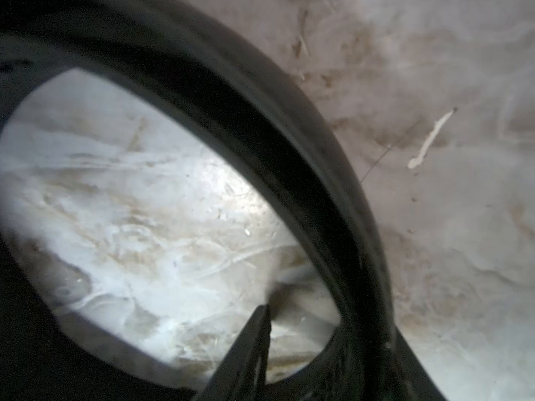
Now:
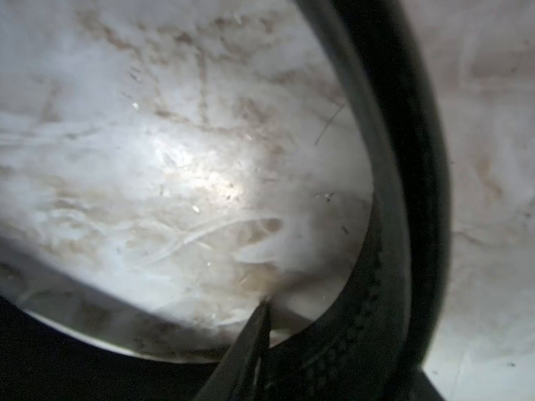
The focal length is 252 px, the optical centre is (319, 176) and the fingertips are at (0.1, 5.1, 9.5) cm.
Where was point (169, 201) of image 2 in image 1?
[225, 224]
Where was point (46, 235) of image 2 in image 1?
[115, 246]
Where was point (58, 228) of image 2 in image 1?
[126, 240]
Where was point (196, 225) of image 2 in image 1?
[246, 246]
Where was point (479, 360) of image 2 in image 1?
[506, 398]
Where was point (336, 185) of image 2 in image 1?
[376, 219]
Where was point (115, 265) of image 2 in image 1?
[170, 276]
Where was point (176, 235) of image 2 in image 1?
[227, 254]
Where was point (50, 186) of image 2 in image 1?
[126, 205]
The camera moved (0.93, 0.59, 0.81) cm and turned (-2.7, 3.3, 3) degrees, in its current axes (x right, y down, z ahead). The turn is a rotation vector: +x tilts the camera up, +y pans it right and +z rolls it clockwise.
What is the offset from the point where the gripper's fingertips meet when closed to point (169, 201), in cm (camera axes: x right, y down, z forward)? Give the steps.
In image 1: (225, 224)
Lens distortion: small
With the camera's turn undone = (225, 224) rotated by (2.7, -3.3, -3) degrees = (211, 218)
Parallax in x = 211 - 169 = 42 px
Pixels from centre = 211 - 319 = -108 px
Depth = (focal length * move right - pixels from centre * move ahead) / parallax = (252 * 0.93 - (-108) * 0.81) / 42 = (234.36 - (-87.48)) / 42 = 321.84 / 42 = 7.7 cm
Right of the camera = (x - centre x) * depth / focal length = (169 - 319) * 7.7 / 252 = -4.6 cm
Down from the camera = (y - centre y) * depth / focal length = (201 - 176) * 7.7 / 252 = 0.8 cm
Offset = (right, down, depth) - fingertips = (-4.6, 0.8, 7.7) - (0.1, 5.1, 9.5) = (-4.7, -4.3, -1.8) cm
Between the fingers? no
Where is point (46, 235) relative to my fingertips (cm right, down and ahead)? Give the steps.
In image 1: (115, 246)
Lens distortion: small
With the camera's turn undone = (115, 246) rotated by (2.7, -3.3, -3) degrees = (97, 248)
Parallax in x = 97 - 46 = 51 px
Pixels from centre = 97 - 319 = -222 px
Depth = (focal length * move right - pixels from centre * move ahead) / parallax = (252 * 0.93 - (-222) * 0.81) / 51 = (234.36 - (-179.82)) / 51 = 414.18 / 51 = 8.1 cm
Right of the camera = (x - centre x) * depth / focal length = (46 - 319) * 8.1 / 252 = -8.8 cm
Down from the camera = (y - centre y) * depth / focal length = (235 - 176) * 8.1 / 252 = 1.9 cm
Offset = (right, down, depth) - fingertips = (-8.8, 1.9, 8.1) - (0.1, 5.1, 9.5) = (-8.9, -3.2, -1.4) cm
Between the fingers? no
